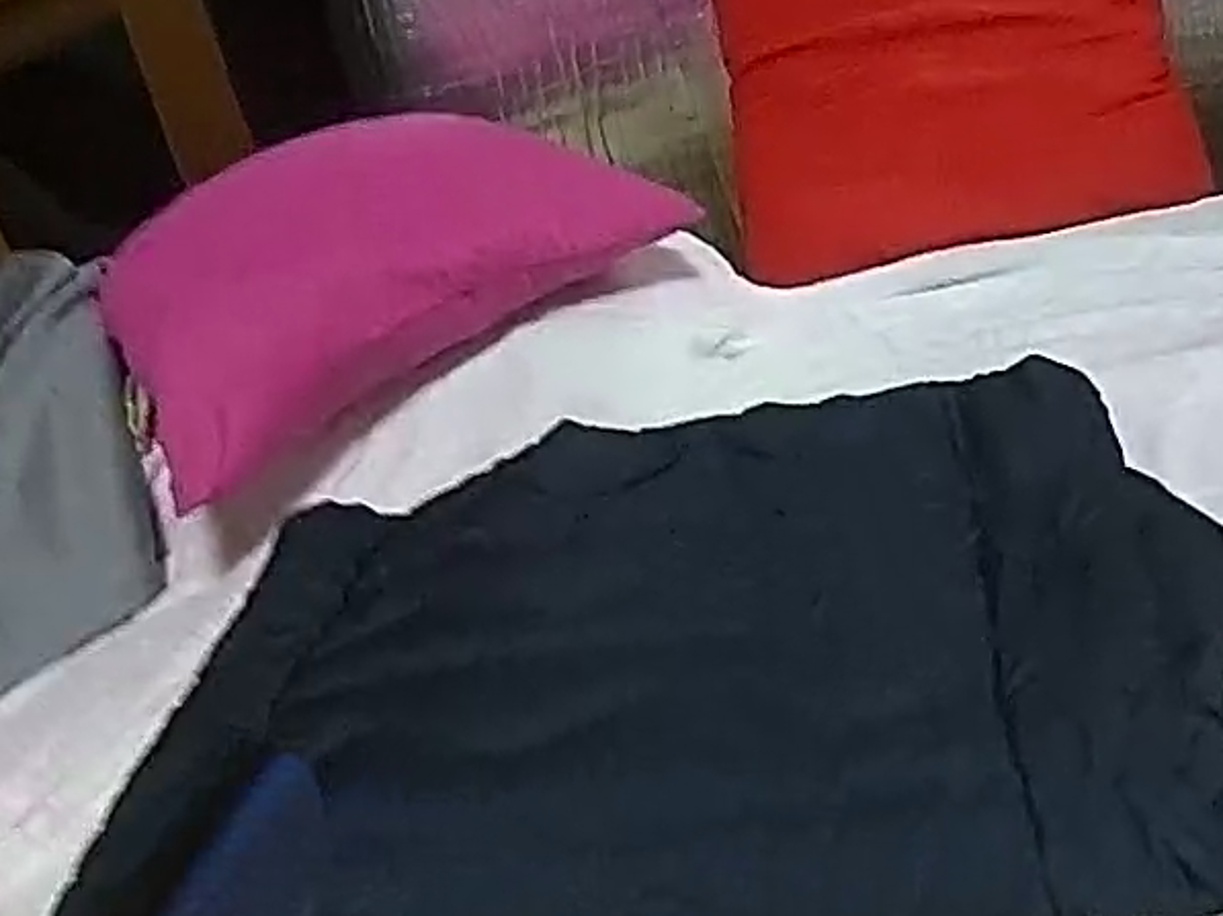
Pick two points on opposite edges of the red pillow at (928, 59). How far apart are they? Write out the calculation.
True size ≈ 39.0 cm
Edges: (731, 102), (1160, 9)
Apparent size = sqrt((1160 - 731)^2 + (102 - 9)^2) = 439 px
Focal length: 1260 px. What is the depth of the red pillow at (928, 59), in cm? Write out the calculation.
Depth = focal length * true size / apparent size = 1260 * 39.0 / 439 = 111.9 cm
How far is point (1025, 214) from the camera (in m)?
0.992
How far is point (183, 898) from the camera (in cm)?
8.3
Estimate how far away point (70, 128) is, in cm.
114.4
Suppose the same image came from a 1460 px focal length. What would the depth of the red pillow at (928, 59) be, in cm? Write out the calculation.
Depth = focal length * true size / apparent size = 1460 * 39.0 / 439 = 129.7 cm
